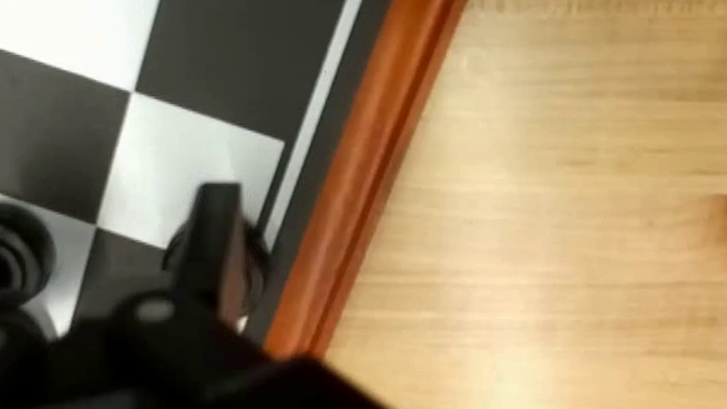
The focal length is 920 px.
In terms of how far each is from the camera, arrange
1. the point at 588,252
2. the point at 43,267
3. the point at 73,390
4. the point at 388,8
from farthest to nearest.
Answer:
the point at 588,252, the point at 43,267, the point at 388,8, the point at 73,390

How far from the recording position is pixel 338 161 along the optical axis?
0.231 meters

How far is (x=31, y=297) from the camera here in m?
0.240

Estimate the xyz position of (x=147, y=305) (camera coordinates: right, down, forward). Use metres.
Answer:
(-0.027, 0.012, 0.115)

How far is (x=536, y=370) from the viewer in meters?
0.277

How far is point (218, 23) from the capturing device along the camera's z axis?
8.48 inches

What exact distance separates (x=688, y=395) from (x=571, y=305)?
0.047 m

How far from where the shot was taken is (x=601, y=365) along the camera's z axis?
0.904 ft

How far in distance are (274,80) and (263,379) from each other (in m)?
0.134

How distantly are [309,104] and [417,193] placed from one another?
0.152 feet

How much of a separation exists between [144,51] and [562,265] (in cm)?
12.9

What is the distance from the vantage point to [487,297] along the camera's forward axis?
26.7 cm

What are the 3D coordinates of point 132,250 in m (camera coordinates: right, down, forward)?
(-0.061, 0.012, 0.242)

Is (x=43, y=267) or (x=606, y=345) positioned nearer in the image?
(x=43, y=267)

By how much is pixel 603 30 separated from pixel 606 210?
0.167 feet

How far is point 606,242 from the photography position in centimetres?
25.8

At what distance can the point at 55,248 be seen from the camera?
9.55 inches

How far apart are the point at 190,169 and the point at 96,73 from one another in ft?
0.109

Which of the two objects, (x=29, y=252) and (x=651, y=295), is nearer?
(x=29, y=252)

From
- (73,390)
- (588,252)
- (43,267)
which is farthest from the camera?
(588,252)

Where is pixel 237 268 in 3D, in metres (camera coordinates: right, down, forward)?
(-0.019, 0.009, 0.139)

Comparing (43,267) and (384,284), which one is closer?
(43,267)

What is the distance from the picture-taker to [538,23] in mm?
232
